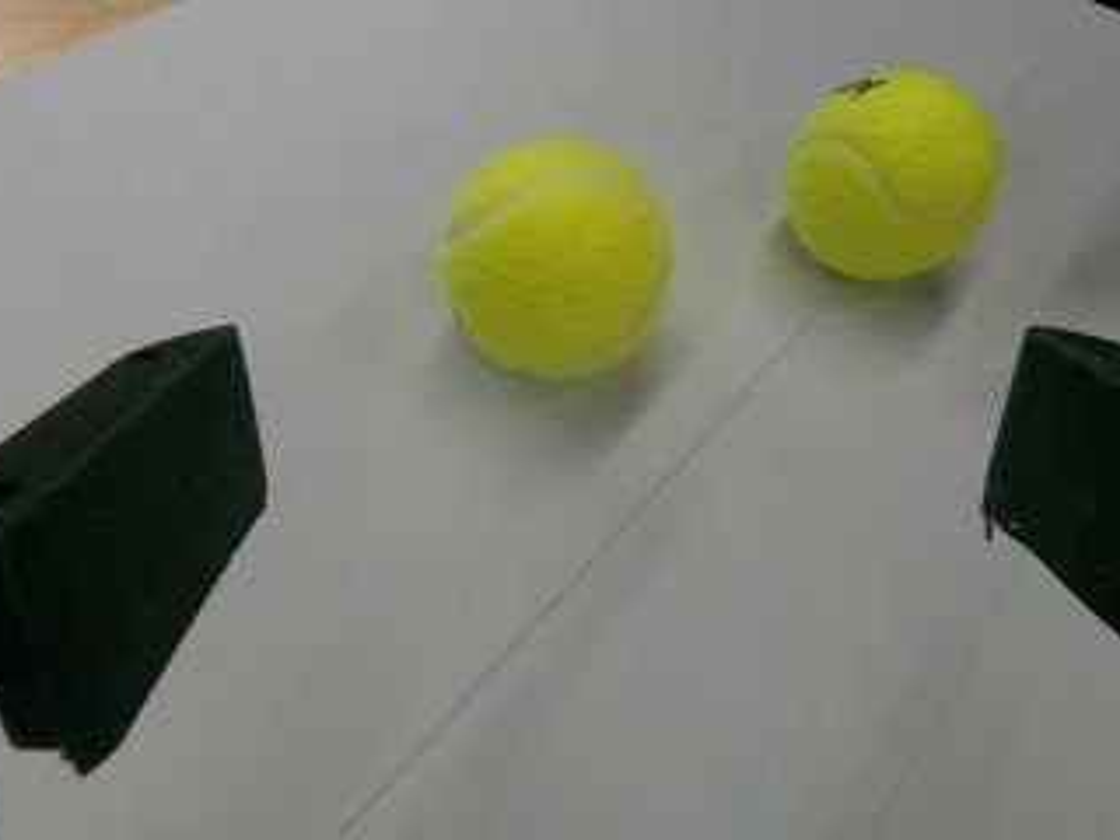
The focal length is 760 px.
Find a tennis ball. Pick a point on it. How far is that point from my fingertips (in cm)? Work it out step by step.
Where the fingertips would meet: pixel (610, 387), depth ≈ 10.8 cm
Tennis ball: pixel (554, 253), depth ≈ 18.9 cm
Forward = object depth - fingertip depth = 18.9 - 10.8 = 8.1 cm
Right of the fingertips ≈ -1.0 cm
Down from the fingertips ≈ -3.7 cm
Straight-line distance = sqrt(forward^2 + right^2 + down^2) = sqrt(8.1^2 + (-1.0)^2 + (-3.7)^2) = 9.0 cm
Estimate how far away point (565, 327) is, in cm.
19.7
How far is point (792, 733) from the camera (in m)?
0.19
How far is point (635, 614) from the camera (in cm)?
20.0
